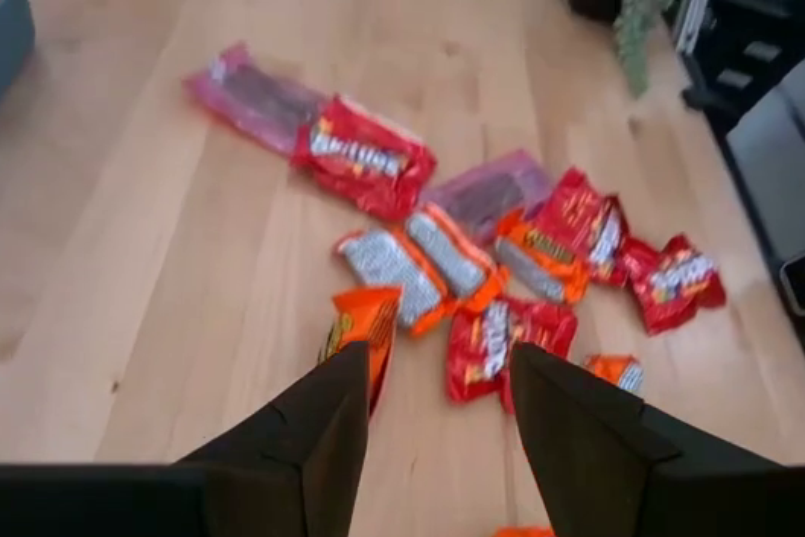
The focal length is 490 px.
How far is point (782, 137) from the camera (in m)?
2.111
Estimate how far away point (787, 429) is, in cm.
30.2
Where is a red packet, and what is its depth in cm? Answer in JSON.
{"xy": [372, 162], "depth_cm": 31.6}
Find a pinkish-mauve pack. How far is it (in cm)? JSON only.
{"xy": [267, 104], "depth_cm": 32.8}
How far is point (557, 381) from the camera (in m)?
0.084
